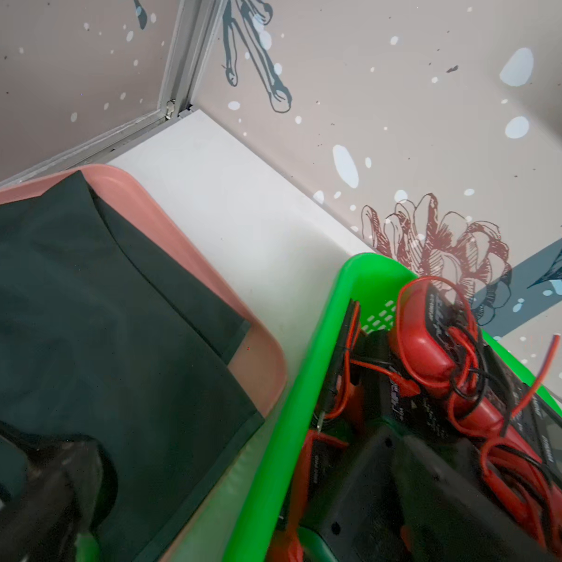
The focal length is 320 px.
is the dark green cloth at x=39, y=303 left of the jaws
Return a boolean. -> true
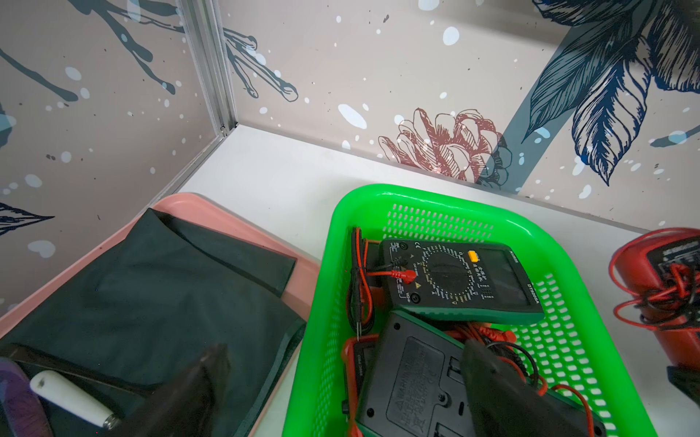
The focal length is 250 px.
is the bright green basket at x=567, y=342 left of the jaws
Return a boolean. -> false
